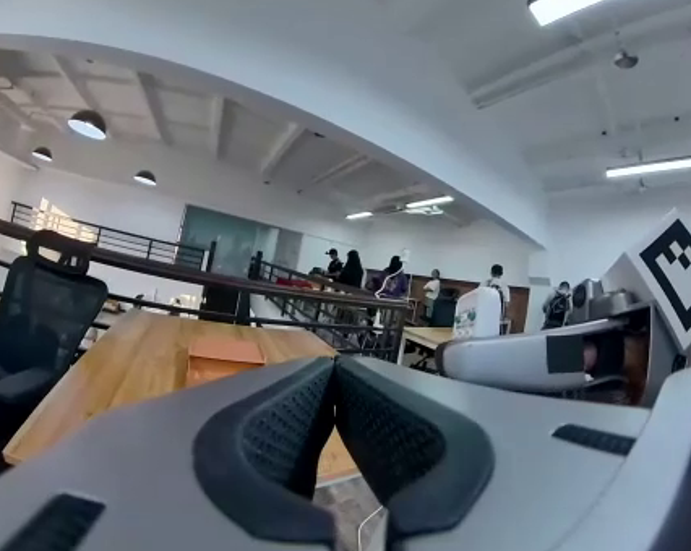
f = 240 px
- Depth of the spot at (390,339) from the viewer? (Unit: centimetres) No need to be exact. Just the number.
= 270
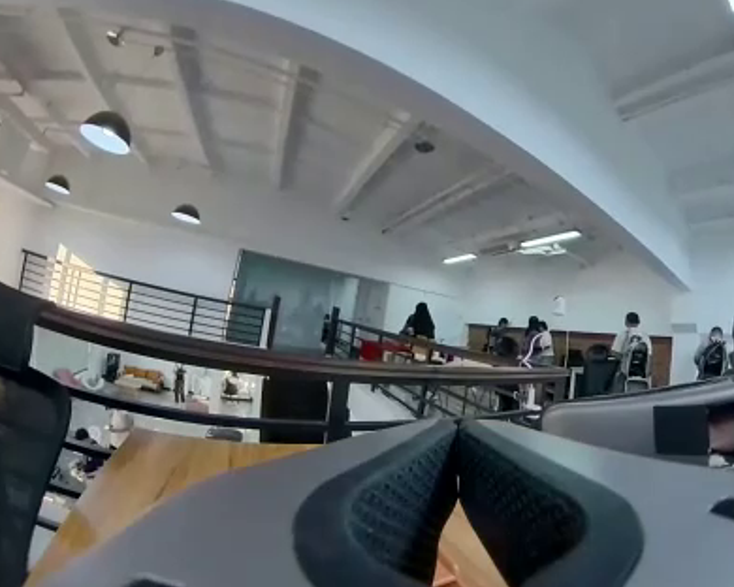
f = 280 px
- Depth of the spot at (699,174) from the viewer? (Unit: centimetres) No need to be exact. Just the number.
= 225
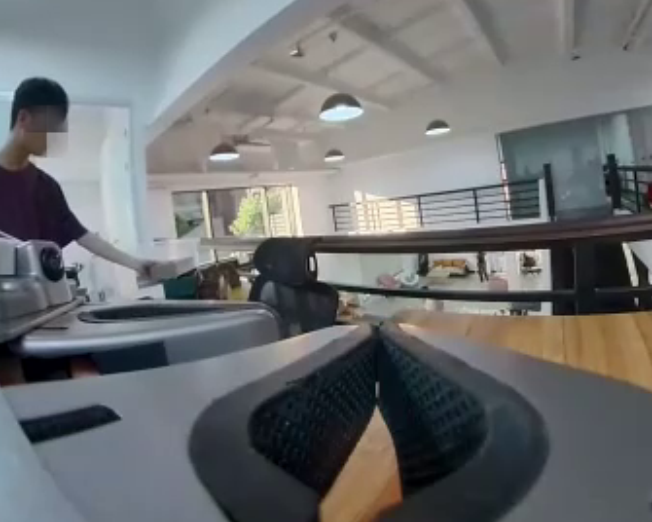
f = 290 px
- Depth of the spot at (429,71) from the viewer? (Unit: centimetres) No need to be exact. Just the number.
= 584
